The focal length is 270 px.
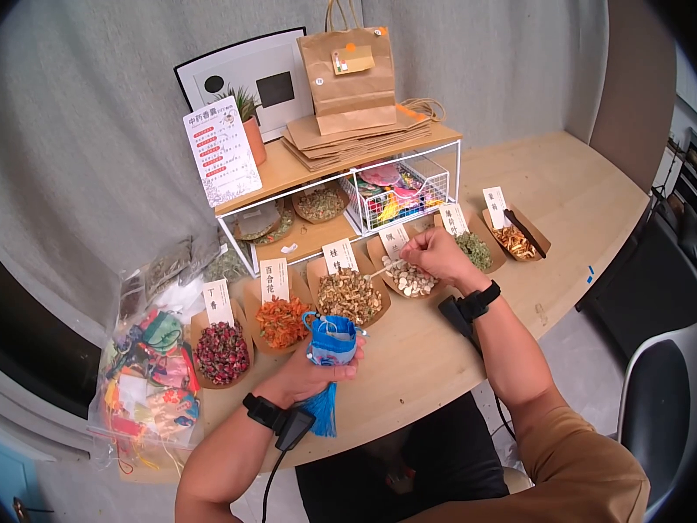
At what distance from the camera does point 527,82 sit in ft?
1.944

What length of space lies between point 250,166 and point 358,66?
257 mm

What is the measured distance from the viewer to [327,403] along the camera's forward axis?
0.362m

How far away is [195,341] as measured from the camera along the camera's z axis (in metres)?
0.419

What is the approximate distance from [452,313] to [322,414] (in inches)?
10.02

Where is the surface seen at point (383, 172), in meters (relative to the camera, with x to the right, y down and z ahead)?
(0.084, -0.210, 0.607)

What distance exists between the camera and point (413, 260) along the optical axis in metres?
0.402

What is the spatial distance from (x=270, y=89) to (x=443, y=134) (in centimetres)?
38.0

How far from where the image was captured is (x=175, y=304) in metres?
0.491

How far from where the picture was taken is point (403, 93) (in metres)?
0.591

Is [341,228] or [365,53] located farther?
[341,228]

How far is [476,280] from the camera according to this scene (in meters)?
0.351

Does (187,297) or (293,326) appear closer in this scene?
(293,326)

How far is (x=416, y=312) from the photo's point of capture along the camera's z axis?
452 mm

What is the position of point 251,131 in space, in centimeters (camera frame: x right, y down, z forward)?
(-17.8, -24.4, 43.2)

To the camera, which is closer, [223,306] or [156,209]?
[223,306]

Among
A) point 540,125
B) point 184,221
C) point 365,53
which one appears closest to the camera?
point 365,53

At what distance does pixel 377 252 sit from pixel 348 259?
0.060 m

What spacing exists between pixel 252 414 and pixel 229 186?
358 mm

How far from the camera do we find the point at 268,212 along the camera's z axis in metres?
0.553

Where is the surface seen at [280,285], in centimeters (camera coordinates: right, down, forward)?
(-13.0, 4.5, 49.7)

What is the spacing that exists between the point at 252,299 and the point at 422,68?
64.9 cm

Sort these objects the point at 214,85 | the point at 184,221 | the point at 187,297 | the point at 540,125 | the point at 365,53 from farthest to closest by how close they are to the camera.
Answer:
the point at 540,125 → the point at 184,221 → the point at 187,297 → the point at 214,85 → the point at 365,53
